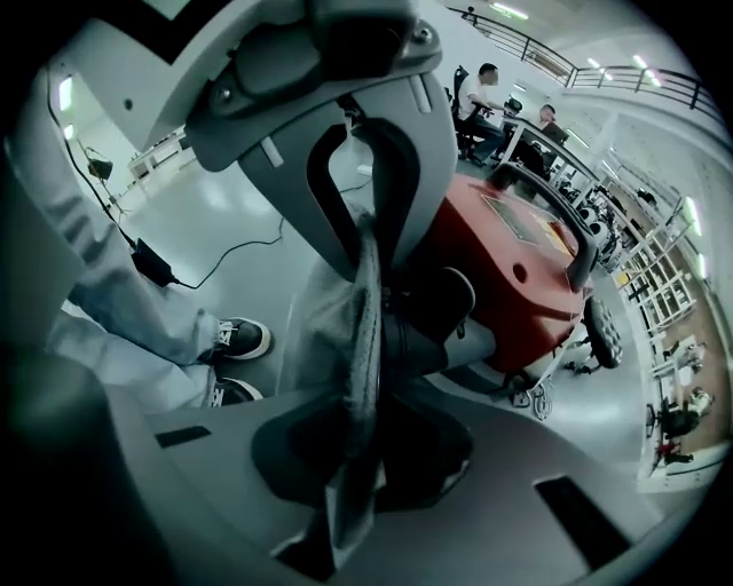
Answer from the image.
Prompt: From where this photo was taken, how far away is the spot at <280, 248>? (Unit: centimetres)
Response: approximately 59.6 cm

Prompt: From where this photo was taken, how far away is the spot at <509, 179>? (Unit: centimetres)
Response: approximately 12.0 cm

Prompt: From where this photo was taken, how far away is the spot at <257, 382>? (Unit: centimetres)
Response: approximately 37.1 cm

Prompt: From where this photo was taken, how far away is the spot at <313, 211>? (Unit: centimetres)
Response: approximately 6.9 cm

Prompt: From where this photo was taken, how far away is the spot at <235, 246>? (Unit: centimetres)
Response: approximately 58.5 cm

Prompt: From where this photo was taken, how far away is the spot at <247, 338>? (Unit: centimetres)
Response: approximately 38.5 cm

